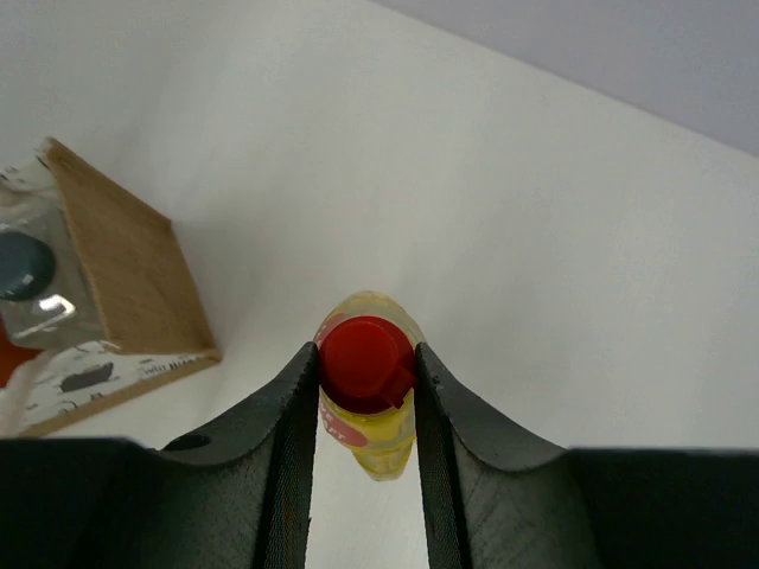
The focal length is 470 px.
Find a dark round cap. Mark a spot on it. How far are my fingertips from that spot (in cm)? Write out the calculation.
Where the fingertips would meet: at (367, 351), depth ≈ 14.9 cm
Dark round cap: at (27, 260), depth ≈ 24.0 cm
Forward = object depth − fingertip depth = 24.0 − 14.9 = 9.1 cm
Right of the fingertips ≈ -18.0 cm
Down from the fingertips ≈ -3.5 cm
Distance = √(forward² + right² + down²) = √(9.1² + (-18.0)² + (-3.5)²) = 20.5 cm
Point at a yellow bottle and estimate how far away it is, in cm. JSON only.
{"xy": [368, 338], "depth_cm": 13.3}
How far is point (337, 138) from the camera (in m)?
0.45
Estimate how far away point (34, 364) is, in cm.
24.1
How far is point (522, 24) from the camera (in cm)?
42.4
